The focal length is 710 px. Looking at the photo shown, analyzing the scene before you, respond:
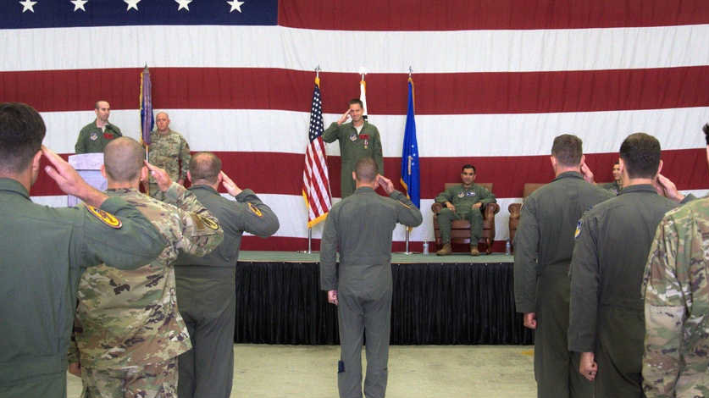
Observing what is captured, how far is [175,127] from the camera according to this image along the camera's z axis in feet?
28.2

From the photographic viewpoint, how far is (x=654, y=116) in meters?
8.47

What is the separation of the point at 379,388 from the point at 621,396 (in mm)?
1971

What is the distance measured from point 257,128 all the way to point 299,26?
1331mm

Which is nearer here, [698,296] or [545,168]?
[698,296]

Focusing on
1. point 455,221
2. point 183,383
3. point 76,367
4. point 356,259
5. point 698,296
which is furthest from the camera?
point 455,221

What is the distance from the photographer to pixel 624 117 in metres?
8.49

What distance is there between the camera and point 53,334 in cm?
182

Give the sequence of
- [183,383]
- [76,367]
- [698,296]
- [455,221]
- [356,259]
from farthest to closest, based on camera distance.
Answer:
[455,221]
[356,259]
[183,383]
[76,367]
[698,296]

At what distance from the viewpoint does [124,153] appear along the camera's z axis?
107 inches

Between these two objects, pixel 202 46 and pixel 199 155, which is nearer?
pixel 199 155

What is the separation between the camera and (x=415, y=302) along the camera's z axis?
21.2ft

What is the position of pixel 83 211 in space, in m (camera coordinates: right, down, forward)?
(-0.71, 0.03, 1.84)

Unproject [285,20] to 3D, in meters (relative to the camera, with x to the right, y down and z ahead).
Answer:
(-0.82, -2.14, 8.52)

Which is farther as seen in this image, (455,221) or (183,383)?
(455,221)

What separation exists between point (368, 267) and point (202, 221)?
1999 millimetres

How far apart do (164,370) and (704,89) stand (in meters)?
7.91

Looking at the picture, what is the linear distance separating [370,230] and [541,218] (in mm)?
1273

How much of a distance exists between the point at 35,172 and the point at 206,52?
22.7ft

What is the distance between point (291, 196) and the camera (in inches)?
335

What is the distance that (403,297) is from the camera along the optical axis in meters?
6.46

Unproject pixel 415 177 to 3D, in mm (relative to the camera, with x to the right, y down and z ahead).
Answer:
(702, -248, 8141)

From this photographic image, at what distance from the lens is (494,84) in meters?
8.55
